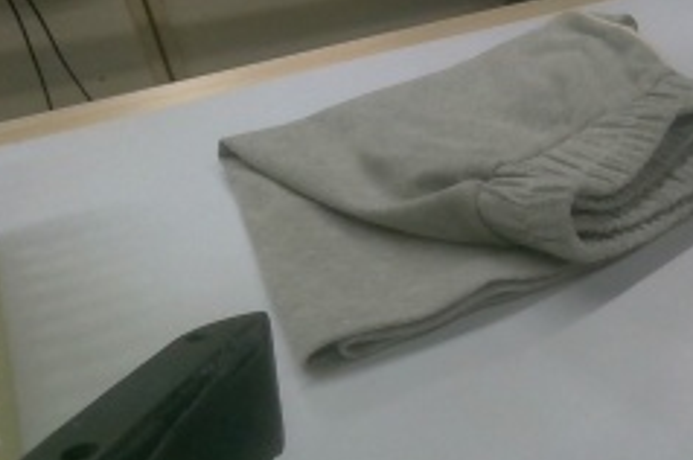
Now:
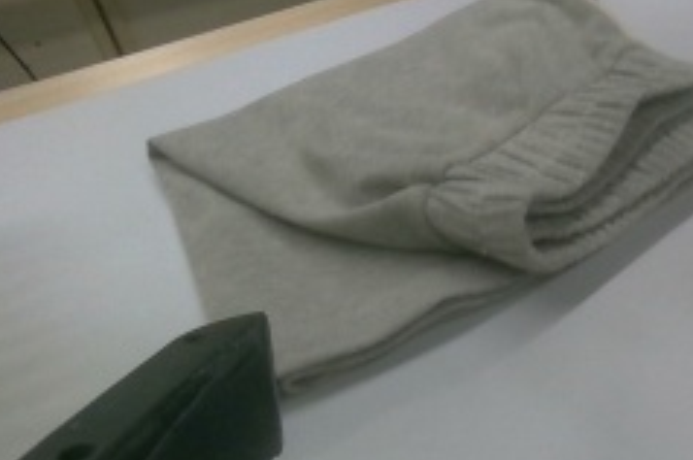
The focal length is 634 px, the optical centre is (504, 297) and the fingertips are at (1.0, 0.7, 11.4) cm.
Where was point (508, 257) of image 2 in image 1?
[552, 246]
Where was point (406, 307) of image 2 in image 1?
[455, 287]
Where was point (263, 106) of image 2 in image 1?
[326, 115]
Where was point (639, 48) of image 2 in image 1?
[676, 74]
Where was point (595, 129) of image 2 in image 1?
[635, 138]
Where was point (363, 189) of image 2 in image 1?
[418, 184]
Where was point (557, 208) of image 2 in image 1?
[599, 205]
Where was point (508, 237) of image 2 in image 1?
[553, 224]
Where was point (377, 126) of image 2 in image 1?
[430, 135]
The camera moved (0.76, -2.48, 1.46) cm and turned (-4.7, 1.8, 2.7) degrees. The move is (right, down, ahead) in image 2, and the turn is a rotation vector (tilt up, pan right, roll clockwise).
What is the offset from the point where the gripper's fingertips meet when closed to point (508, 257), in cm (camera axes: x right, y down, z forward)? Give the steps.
In image 1: (552, 246)
Lens distortion: small
Without the rotation = (552, 246) rotated by (4.7, -1.8, -2.7) degrees = (529, 192)
Disparity in y = 192 - 257 = -65 px
Pixels from centre = 192 - 297 = -105 px
Depth = (focal length × move down - pixels from centre × move ahead) / disparity = (634 × (-2.48) - (-105) × 1.46) / (-65) = (-1572.32 - (-153.3)) / (-65) = -1419.02 / (-65) = 21.8 cm
Right of the camera = (x - centre x) × depth / focal length = (508 - 504) × 21.8 / 634 = 0.1 cm
Down from the camera = (y - centre y) × depth / focal length = (257 - 297) × 21.8 / 634 = -1.4 cm
From the fingertips = (right, down, depth) - fingertips = (0.1, -1.4, 21.8) - (1.0, 0.7, 11.4) = (-0.9, -2.1, 10.4) cm
If I closed now, would that point be between the fingertips? no
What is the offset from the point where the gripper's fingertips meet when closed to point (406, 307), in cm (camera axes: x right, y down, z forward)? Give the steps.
In image 1: (455, 287)
Lens distortion: small
Without the rotation = (455, 287) rotated by (4.7, -1.8, -2.7) degrees = (433, 238)
Disparity in y = 238 - 307 = -69 px
Pixels from centre = 238 - 297 = -59 px
Depth = (focal length × move down - pixels from centre × move ahead) / disparity = (634 × (-2.48) - (-59) × 1.46) / (-69) = (-1572.32 - (-86.14)) / (-69) = -1486.18 / (-69) = 21.5 cm
Right of the camera = (x - centre x) × depth / focal length = (406 - 504) × 21.5 / 634 = -3.3 cm
Down from the camera = (y - centre y) × depth / focal length = (307 - 297) × 21.5 / 634 = 0.3 cm
From the fingertips = (right, down, depth) - fingertips = (-3.3, 0.3, 21.5) - (1.0, 0.7, 11.4) = (-4.3, -0.4, 10.1) cm
If I closed now, would that point be between the fingertips? no
